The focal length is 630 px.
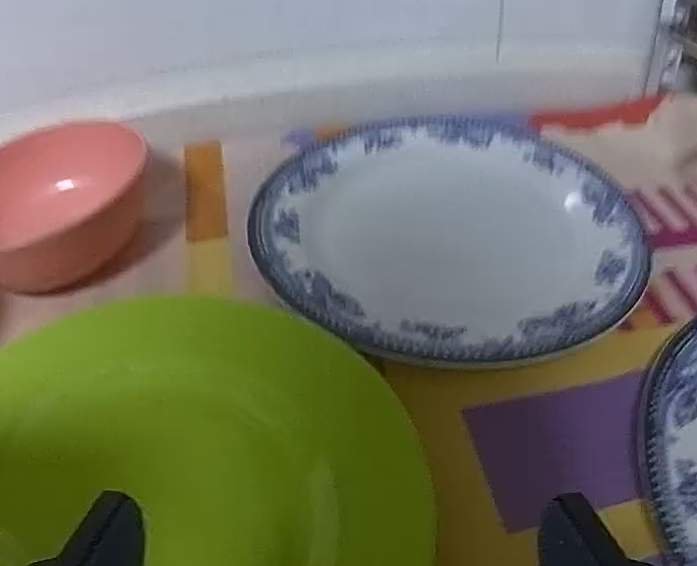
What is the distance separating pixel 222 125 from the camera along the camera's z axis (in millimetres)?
404

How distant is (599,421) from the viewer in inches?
9.62

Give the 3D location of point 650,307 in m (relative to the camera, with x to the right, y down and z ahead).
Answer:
(0.155, 0.011, 0.297)

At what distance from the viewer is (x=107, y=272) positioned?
1.074ft

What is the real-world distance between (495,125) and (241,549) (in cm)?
32.3

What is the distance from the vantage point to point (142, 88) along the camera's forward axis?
39.2 cm

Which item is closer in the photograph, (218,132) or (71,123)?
(71,123)

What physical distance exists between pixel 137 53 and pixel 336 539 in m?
0.329

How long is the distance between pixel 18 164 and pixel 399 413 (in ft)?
0.920

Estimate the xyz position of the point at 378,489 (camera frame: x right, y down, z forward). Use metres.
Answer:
(0.010, 0.070, 0.206)

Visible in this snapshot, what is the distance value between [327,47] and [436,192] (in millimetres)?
132

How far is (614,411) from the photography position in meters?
0.248

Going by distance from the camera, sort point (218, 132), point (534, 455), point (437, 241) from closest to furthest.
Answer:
point (534, 455) < point (437, 241) < point (218, 132)

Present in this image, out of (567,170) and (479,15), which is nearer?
(567,170)

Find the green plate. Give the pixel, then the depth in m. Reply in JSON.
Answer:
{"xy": [170, 522], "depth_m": 0.211}

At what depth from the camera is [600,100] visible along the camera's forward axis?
448 millimetres

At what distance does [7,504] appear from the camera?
0.211 meters

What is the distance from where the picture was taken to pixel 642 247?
30.9 cm
